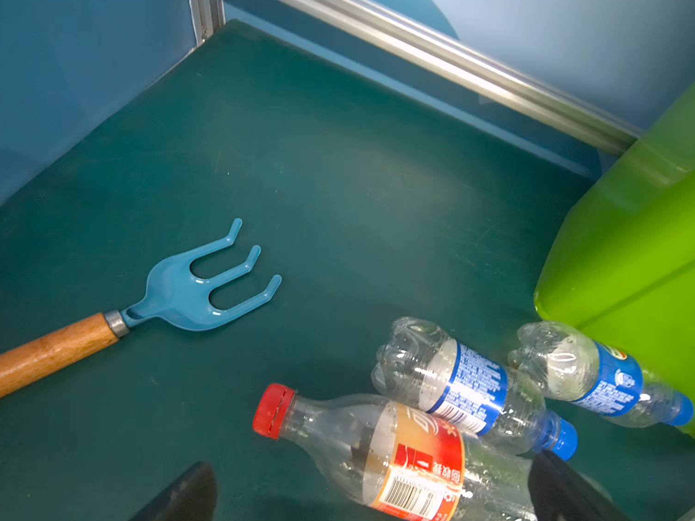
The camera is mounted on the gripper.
How far off is the point at (x=434, y=454) from the point at (x=248, y=362)?
(A) 6 in (B) 8 in
Answer:
A
Find which of the point at (x=52, y=265) and the point at (x=463, y=168) lies farther from the camera.
(A) the point at (x=52, y=265) (B) the point at (x=463, y=168)
Answer:
B
Relative to the camera, is the point at (x=662, y=285) nearer than the point at (x=434, y=454)?
(A) Yes (B) No
Answer:
B
For the point at (x=657, y=245) and the point at (x=360, y=159), which is farther from the camera?
(A) the point at (x=657, y=245) (B) the point at (x=360, y=159)
Answer:
B
How far does the camera sit from the point at (x=248, y=362)?
(A) 16 in (B) 9 in
Answer:
B
